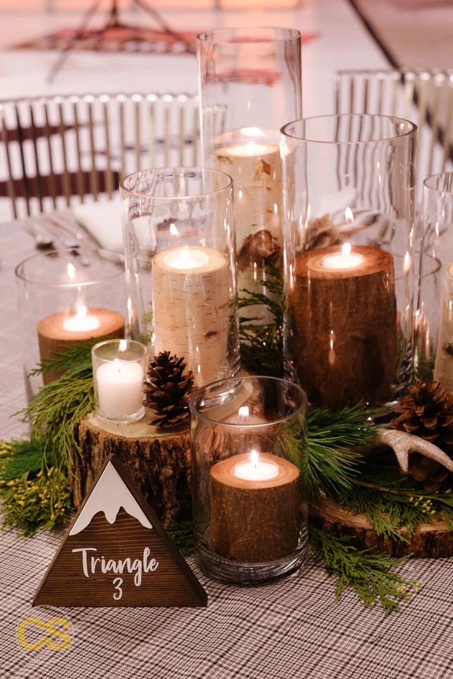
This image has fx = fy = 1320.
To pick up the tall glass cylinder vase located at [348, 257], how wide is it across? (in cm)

I'd put it at 11.5 cm.

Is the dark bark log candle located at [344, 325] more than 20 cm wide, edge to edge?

Nope.

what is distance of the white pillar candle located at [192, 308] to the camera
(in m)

Close to 1.191 m.

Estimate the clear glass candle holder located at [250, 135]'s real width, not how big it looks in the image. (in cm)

Approximately 10.2 cm.

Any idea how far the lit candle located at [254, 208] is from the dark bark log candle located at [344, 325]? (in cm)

Just about 17.0 cm.

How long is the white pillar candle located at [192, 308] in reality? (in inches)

Roughly 5.0 in at its longest.

